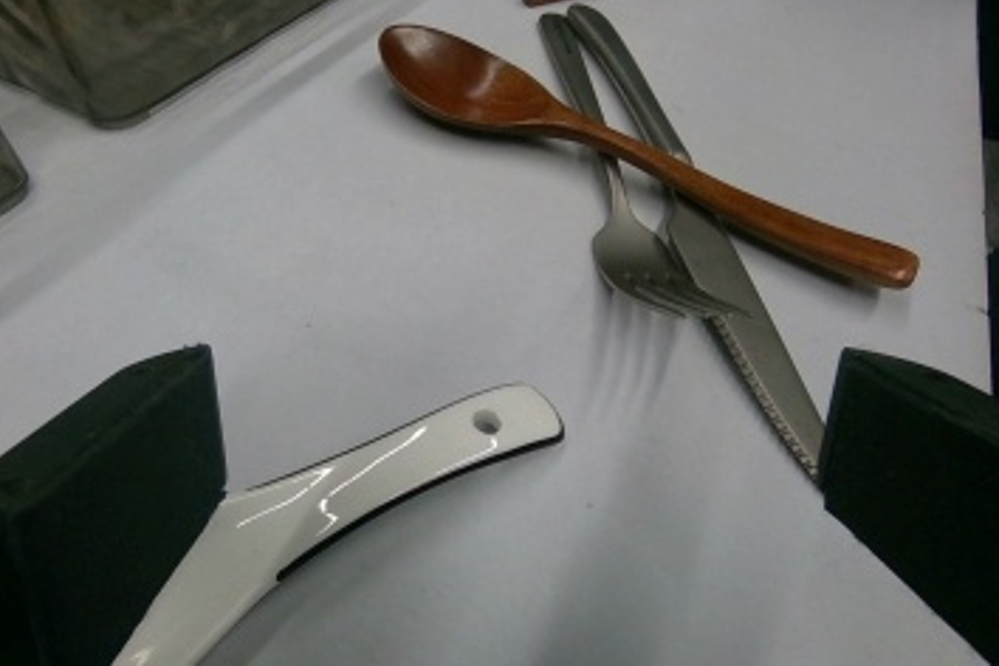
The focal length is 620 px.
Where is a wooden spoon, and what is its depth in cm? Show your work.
Pixel: (464, 86)
Endpoints: (380, 45), (887, 287)
Size in the image = sqrt((887 - 380)^2 + (287 - 45)^2) = 562 px
Actual size ≈ 17.6 cm
Depth = focal length * actual size / size in the image = 620 * 17.6 / 562 = 19.4 cm
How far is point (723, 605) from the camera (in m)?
0.123
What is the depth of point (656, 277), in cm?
17.1
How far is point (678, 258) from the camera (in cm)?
17.6
